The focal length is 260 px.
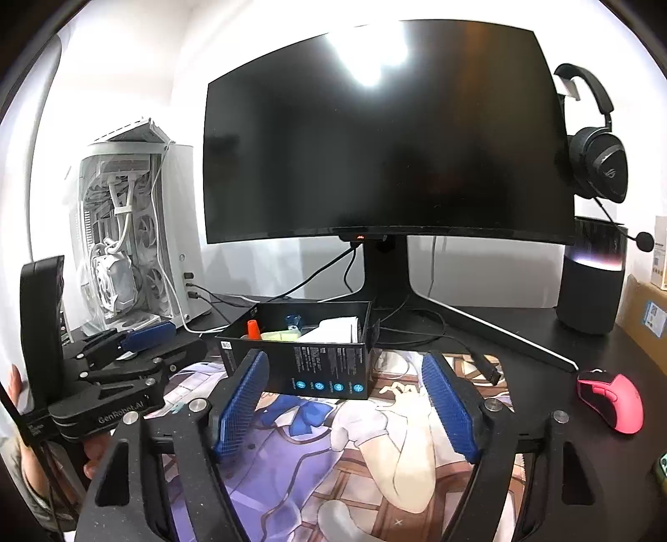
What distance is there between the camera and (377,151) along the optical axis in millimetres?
298

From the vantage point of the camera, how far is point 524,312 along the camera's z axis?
422mm

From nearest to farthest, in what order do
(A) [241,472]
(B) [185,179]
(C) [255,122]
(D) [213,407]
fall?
(D) [213,407] < (A) [241,472] < (C) [255,122] < (B) [185,179]

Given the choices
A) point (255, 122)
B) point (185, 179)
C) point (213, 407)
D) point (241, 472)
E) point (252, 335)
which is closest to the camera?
point (213, 407)

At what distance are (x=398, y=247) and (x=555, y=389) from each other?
0.361 meters

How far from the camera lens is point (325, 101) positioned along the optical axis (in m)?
0.294

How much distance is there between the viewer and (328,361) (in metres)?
0.252

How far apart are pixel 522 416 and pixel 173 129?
1.284 meters

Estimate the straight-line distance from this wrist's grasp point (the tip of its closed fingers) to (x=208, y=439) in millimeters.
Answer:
83

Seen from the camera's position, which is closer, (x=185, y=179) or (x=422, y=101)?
(x=422, y=101)

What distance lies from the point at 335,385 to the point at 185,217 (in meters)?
0.472

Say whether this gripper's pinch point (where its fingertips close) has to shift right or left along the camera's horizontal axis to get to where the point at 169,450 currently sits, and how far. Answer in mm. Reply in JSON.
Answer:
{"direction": "left", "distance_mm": 58}

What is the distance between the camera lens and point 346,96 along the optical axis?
28.3cm

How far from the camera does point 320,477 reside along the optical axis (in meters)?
0.169

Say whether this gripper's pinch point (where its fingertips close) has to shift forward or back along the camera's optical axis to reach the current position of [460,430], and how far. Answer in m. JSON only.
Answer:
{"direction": "back", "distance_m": 0.059}

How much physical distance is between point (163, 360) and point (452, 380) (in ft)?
0.583

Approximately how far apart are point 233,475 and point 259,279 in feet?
2.420

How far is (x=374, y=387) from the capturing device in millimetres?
282

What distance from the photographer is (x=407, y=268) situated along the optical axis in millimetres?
483

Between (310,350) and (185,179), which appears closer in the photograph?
(310,350)

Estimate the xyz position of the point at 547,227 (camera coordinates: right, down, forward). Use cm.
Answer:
(26.2, -8.0, 24.9)

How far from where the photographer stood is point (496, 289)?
0.587m

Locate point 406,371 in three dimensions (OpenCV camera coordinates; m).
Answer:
(0.077, 0.105, 0.308)

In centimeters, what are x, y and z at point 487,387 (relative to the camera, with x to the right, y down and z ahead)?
(16.5, 11.5, 25.1)

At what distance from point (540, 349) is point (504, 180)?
235 millimetres

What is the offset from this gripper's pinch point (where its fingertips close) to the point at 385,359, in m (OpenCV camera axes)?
(0.054, 0.060, 0.211)

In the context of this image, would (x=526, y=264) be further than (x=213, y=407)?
Yes
